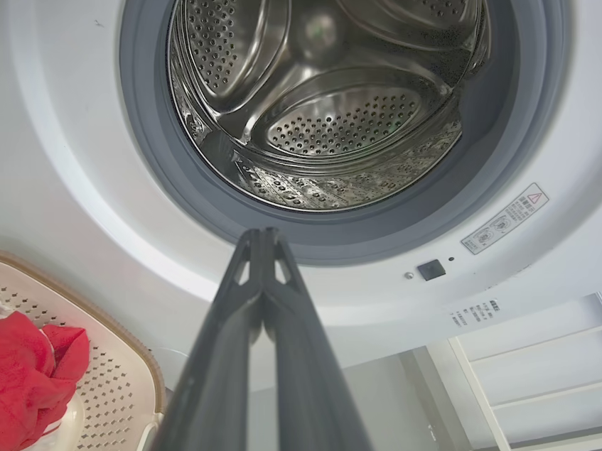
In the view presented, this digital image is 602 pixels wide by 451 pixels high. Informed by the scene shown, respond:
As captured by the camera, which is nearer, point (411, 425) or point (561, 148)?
point (561, 148)

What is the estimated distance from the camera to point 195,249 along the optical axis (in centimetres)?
39.0

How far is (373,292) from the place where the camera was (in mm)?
411

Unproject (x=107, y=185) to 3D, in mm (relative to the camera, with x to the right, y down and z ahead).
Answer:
(-199, -42, 342)

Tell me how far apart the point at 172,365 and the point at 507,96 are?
1.698ft

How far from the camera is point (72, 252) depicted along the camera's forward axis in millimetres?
377

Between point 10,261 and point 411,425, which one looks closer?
point 10,261

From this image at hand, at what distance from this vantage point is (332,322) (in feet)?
1.39

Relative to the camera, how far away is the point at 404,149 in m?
0.71

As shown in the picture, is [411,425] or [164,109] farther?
[411,425]

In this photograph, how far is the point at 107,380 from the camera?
1.425 feet

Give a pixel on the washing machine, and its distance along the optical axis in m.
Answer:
(29, 151), 0.301 m

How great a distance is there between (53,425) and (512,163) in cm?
58.4

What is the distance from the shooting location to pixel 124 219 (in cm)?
36.5

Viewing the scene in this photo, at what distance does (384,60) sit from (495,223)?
40.4 centimetres

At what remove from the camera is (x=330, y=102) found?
0.68 meters

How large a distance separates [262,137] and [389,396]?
1081mm

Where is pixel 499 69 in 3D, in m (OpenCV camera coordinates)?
(0.157, -0.124, 0.286)
